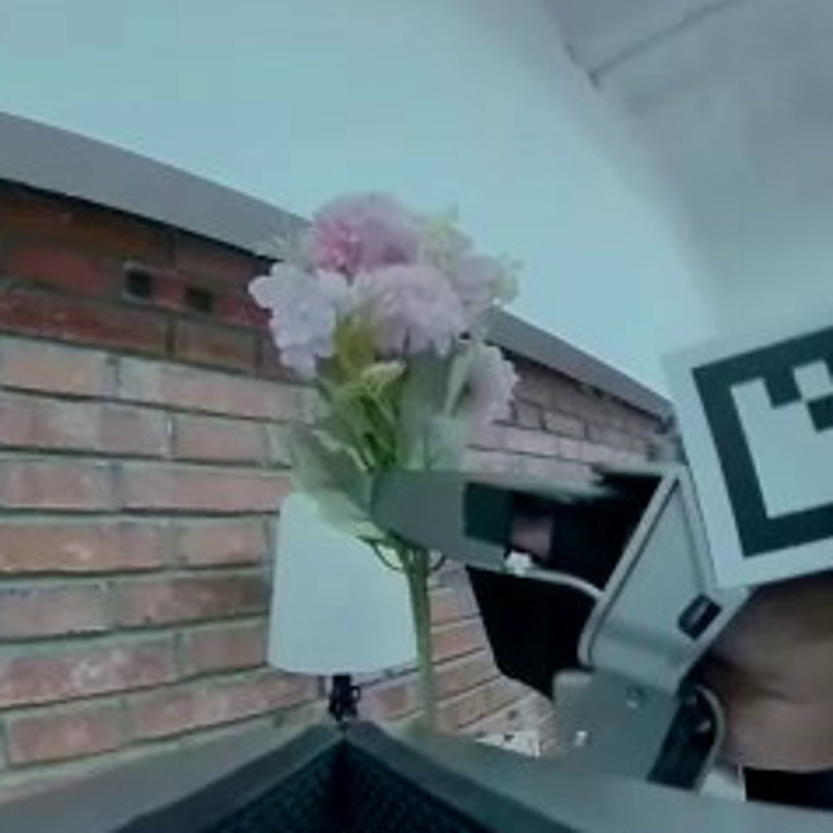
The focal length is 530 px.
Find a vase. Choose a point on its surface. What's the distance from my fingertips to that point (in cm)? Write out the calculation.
Where the fingertips would meet: pixel (379, 728), depth: about 11.0 cm
Vase: pixel (334, 586), depth: about 49.0 cm
Forward = object depth - fingertip depth = 49.0 - 11.0 = 38.0 cm
Right of the fingertips: about -1.7 cm
Down from the fingertips: about 4.1 cm
Straight-line distance = sqrt(forward^2 + right^2 + down^2) = sqrt(38.0^2 + (-1.7)^2 + 4.1^2) = 38.3 cm
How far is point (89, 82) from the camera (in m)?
0.377
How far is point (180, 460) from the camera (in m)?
0.559
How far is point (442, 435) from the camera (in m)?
0.224
